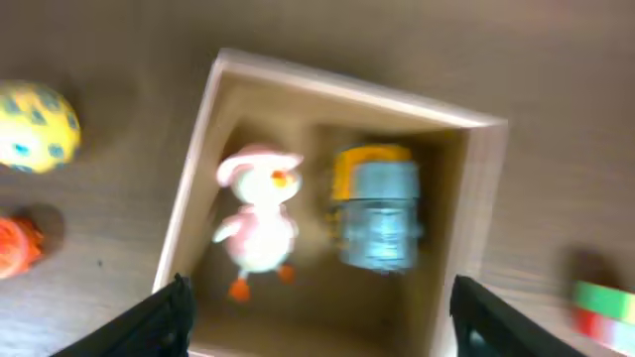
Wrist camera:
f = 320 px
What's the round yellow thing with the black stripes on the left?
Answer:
It has blue spots rather than black stripes, and it looks like a ball or egg-shaped toy.
How far off is the container seen at x=202, y=170 from whoever took this picture? Report lengths in cm. Just the number.
Answer:
22.5
Is it the case that point x=470, y=158 lies farther from the camera than point x=555, y=33?
Answer:
no
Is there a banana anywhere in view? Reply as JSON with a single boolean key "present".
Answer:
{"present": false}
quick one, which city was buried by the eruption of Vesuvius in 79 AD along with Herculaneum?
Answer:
Pompeii was buried in that eruption.
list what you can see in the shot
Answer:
An open box holding a pink and white bird-like toy and a yellow and blue item, with a yellow blue-spotted round thing, a red-orange object and a green, white and red blocky item around it on a brown surface, plus black gripper fingers.
